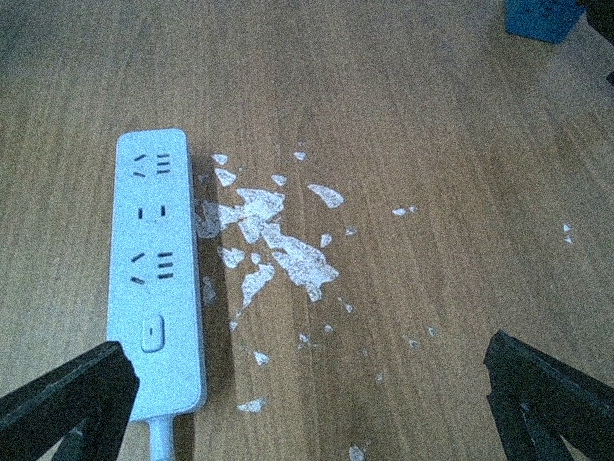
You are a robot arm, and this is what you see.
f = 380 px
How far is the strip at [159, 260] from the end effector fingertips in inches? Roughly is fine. 5 inches, roughly.
